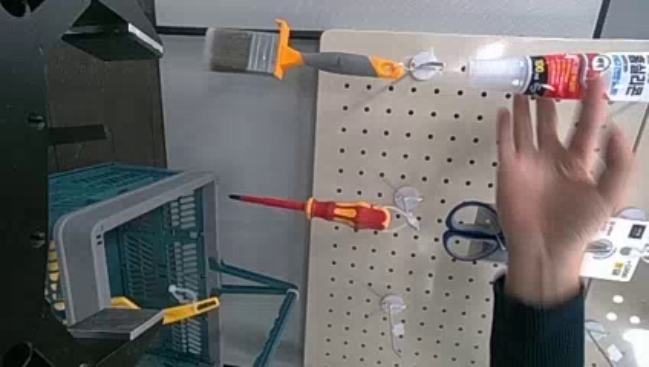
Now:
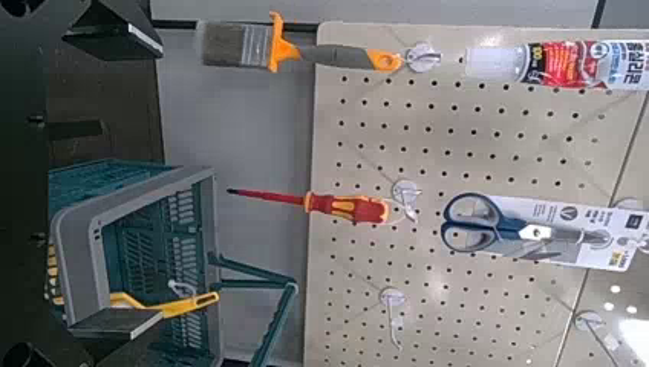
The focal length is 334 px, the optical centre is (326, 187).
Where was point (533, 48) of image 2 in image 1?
[535, 61]
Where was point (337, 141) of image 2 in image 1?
[339, 147]
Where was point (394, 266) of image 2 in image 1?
[395, 273]
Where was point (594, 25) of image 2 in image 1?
[596, 35]
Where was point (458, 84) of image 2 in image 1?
[460, 93]
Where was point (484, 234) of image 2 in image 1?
[486, 243]
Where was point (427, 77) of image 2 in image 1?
[430, 85]
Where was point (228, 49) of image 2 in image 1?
[236, 56]
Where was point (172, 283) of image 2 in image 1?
[172, 288]
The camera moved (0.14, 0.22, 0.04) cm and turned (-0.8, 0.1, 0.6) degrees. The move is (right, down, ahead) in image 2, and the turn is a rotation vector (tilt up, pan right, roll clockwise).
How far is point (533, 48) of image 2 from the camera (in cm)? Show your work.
Same point in image 1: (535, 61)
Lens distortion: small
With the camera's turn undone = (535, 61) rotated by (0.8, -0.1, -0.6) degrees = (534, 54)
Parallax in y = 54 − 48 = 6 px, too small to triangulate
Depth by eye ≈ 30.6 cm
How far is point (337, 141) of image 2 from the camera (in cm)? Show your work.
Same point in image 1: (339, 147)
Lens distortion: small
With the camera's turn undone = (339, 147) rotated by (0.8, -0.1, -0.6) degrees = (338, 142)
Parallax in x = 338 − 337 = 1 px, too small to triangulate
Depth by eye ≈ 46.2 cm
